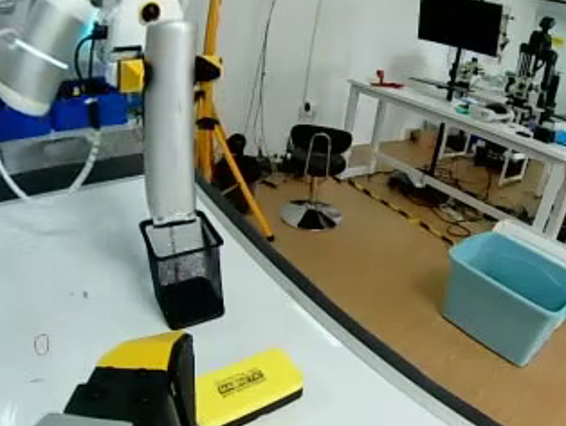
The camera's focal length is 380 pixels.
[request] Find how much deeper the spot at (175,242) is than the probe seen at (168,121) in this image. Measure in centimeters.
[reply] 9.0
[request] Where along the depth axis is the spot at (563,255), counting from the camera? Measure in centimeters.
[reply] 135.6
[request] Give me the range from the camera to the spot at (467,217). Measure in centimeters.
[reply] 237.0
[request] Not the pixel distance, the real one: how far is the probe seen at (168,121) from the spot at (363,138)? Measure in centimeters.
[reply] 338.9
